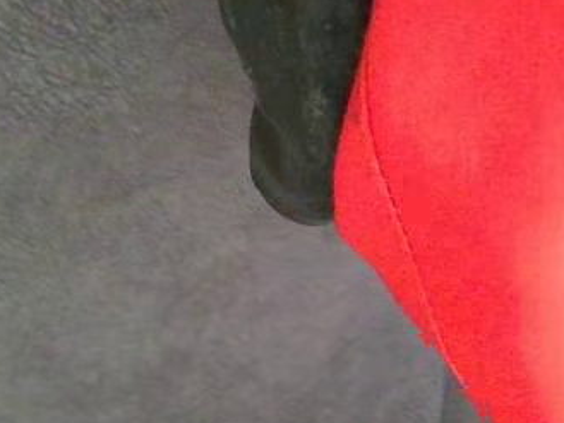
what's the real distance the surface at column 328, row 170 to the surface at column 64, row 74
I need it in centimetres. 20.0 cm
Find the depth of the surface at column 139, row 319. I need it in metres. 0.281 m
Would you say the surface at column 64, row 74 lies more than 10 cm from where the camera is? yes
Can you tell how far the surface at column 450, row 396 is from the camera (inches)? 14.3 in
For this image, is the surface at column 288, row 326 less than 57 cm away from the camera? yes
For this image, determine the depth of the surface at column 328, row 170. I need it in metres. 0.068 m
